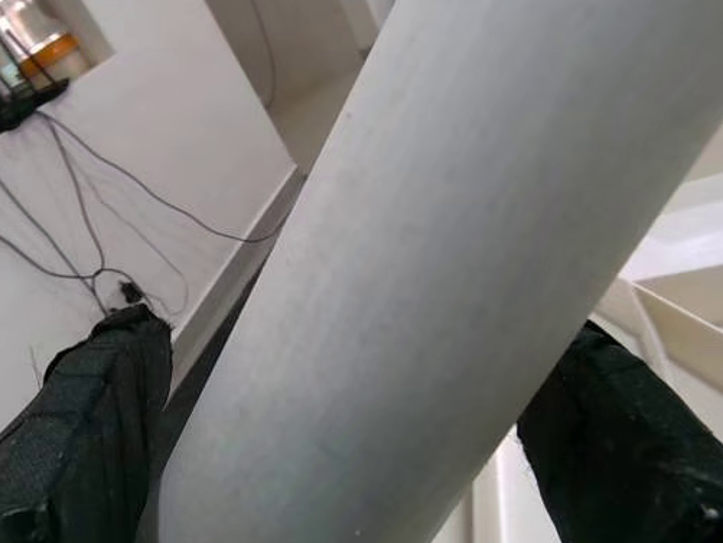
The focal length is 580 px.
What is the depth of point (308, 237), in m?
0.069
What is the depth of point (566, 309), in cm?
6.5
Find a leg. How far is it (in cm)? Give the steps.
Location: (403, 288)
Opposite edges: (300, 194), (576, 331)
Size in pixels = √((576 - 300)² + (331 - 194)²) = 308 px
True size ≈ 3.6 cm
Distance = focal length × true size / size in pixels = 580 × 3.6 / 308 = 6.8 cm
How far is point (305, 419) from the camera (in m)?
0.067
